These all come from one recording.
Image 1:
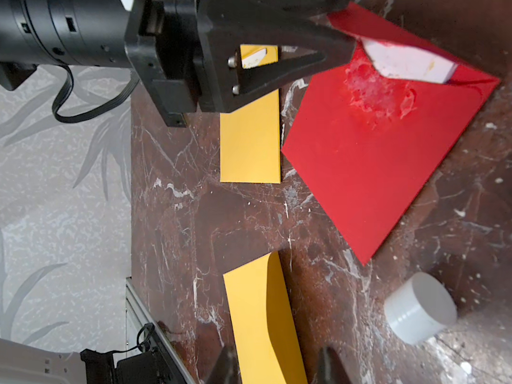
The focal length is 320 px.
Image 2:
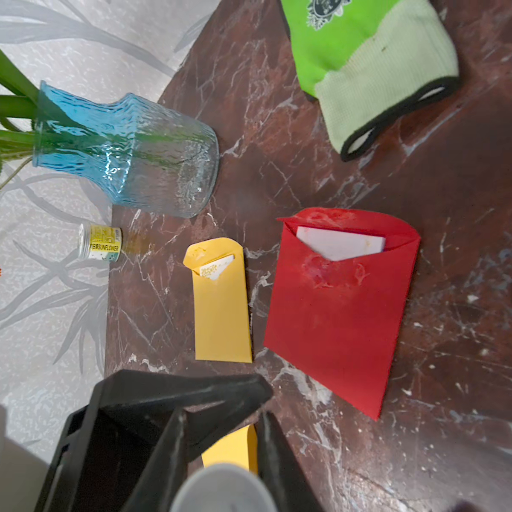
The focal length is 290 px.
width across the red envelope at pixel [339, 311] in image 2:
106 mm.
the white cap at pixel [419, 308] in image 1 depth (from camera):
140 mm.
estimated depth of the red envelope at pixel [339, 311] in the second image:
208 mm.
